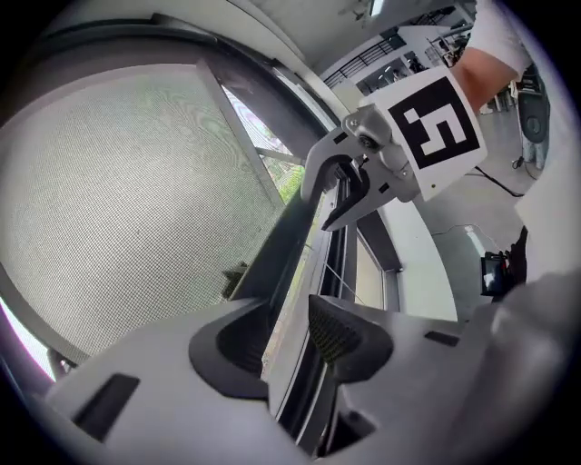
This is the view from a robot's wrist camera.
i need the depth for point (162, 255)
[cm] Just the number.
25.2

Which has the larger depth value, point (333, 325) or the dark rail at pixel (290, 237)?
dark rail at pixel (290, 237)

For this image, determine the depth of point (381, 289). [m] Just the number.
0.668

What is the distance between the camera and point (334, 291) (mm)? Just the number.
180

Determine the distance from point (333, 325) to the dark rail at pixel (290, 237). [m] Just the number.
0.089

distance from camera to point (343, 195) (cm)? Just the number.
37.0

